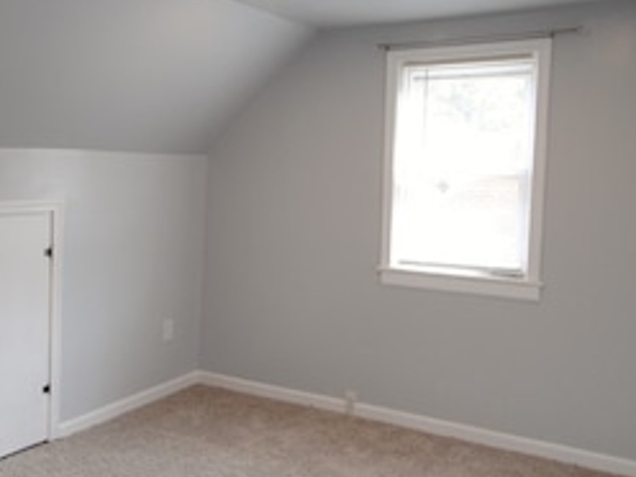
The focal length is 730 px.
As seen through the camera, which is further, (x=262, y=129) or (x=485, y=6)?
(x=262, y=129)

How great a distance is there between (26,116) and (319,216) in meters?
1.74

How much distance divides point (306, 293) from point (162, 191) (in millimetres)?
1077

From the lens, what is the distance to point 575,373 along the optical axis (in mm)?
3680

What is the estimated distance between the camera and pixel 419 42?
12.9 ft

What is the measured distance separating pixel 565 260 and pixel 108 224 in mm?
2455

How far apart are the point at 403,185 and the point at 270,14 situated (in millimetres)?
1192

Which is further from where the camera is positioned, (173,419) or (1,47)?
(173,419)

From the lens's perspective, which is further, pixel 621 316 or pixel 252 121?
pixel 252 121

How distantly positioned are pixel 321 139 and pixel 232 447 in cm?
179

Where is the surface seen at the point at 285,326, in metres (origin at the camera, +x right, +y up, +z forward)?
(-0.21, -0.54, 4.49)

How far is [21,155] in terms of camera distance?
3497 millimetres

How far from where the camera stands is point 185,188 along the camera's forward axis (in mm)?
4581

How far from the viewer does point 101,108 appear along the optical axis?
3.63 metres

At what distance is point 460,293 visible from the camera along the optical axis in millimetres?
3949

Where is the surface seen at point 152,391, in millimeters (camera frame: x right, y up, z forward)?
(-1031, -938, 4468)

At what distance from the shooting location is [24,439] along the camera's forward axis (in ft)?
11.9

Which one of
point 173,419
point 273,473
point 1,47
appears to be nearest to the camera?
point 1,47

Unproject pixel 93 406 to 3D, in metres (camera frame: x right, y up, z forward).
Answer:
(-1.27, -0.94, 4.06)

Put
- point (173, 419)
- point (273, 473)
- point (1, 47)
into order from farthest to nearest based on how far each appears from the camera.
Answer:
point (173, 419)
point (273, 473)
point (1, 47)

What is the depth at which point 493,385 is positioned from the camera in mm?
3886

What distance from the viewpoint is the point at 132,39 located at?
3314mm

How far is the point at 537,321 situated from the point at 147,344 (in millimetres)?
2271
